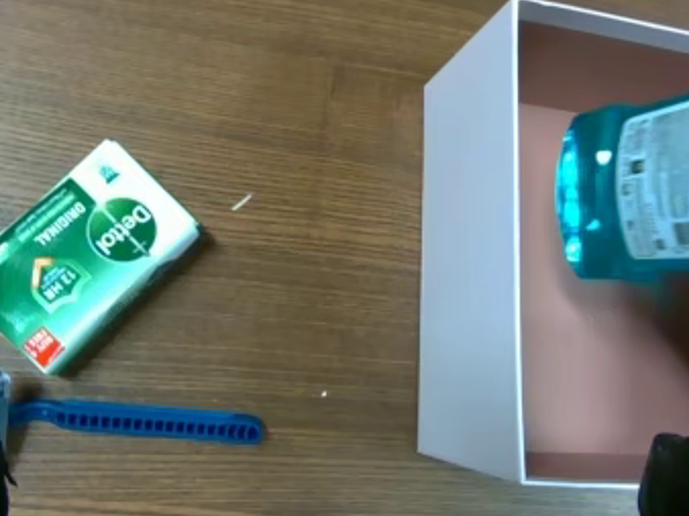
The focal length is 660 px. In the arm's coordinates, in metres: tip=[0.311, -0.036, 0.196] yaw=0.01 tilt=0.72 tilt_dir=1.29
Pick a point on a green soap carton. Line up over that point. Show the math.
Green soap carton: at (62, 272)
Spot straight below the gripper: (209, 411)
Error right in the picture ~ -0.062 m
Error up in the picture ~ 0.055 m
Picture right, in the arm's axes = (cos(yaw), sin(yaw)) = (cos(0.01), sin(0.01)) = (1.000, 0.010)
Picture up, in the arm's axes = (-sin(yaw), cos(yaw)) = (-0.010, 1.000)
Move = error right * picture right + error up * picture up = -0.062 * (1.000, 0.010) + 0.055 * (-0.010, 1.000) = (-0.063, 0.054) m
Goal = tip + move = (0.311, -0.036) + (-0.063, 0.054) = (0.248, 0.018) m
Distance to move = sqrt((-0.063)**2 + 0.054**2) = 0.083 m
Lined up to begin with (within 0.02 m)? 0.083 >= 0.02, so no
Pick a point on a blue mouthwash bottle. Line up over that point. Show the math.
Blue mouthwash bottle: at (685, 198)
Spot straight below the gripper: (209, 411)
Error right in the picture ~ 0.154 m
Error up in the picture ~ 0.075 m
Picture right, in the arm's axes = (cos(yaw), sin(yaw)) = (cos(0.01), sin(0.01)) = (1.000, 0.010)
Picture up, in the arm's axes = (-sin(yaw), cos(yaw)) = (-0.010, 1.000)
Move = error right * picture right + error up * picture up = 0.154 * (1.000, 0.010) + 0.075 * (-0.010, 1.000) = (0.153, 0.077) m
Goal = tip + move = (0.311, -0.036) + (0.153, 0.077) = (0.464, 0.041) m
Distance to move = sqrt(0.153**2 + 0.077**2) = 0.171 m
Lined up to begin with (within 0.02 m)? 0.171 >= 0.02, so no
